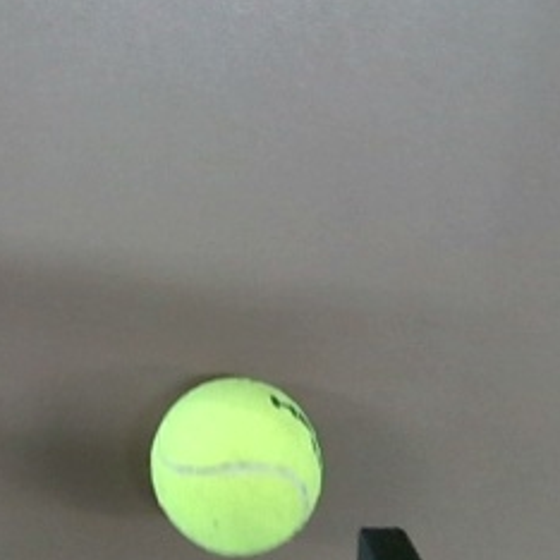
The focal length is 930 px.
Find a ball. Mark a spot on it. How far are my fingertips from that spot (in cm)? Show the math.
Where the fingertips would meet: pixel (88, 543), depth ≈ 16.4 cm
Ball: pixel (240, 465), depth ≈ 34.0 cm
Forward = object depth - fingertip depth = 34.0 - 16.4 = 17.6 cm
Right of the fingertips ≈ 4.5 cm
Down from the fingertips ≈ 3.8 cm
Distance = √(forward² + right² + down²) = √(17.6² + 4.5² + 3.8²) = 18.6 cm
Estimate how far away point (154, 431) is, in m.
0.390
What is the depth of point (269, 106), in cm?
37.5
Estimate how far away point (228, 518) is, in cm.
34.5
